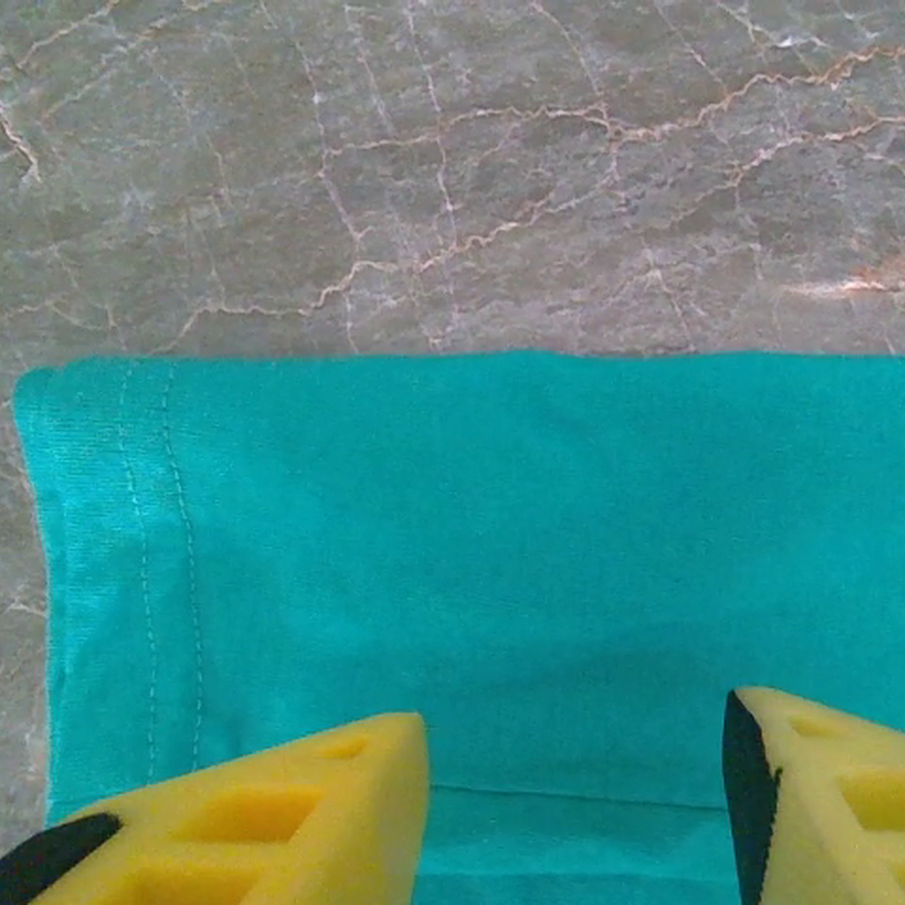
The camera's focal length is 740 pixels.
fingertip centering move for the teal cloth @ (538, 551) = 0.6 centimeters to the left / 0.9 centimeters up
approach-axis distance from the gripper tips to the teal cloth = 2.6 centimeters
